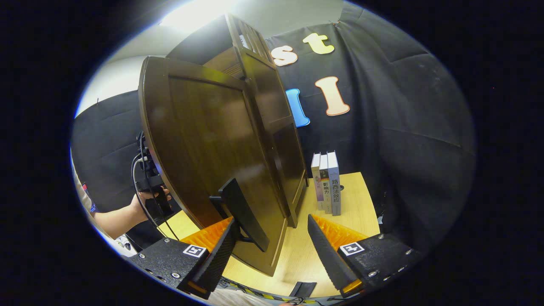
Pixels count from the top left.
> What is the depth value of the surface at <338, 191>? A rough figure will do. Say it as you would aloud.
Fifteen centimetres
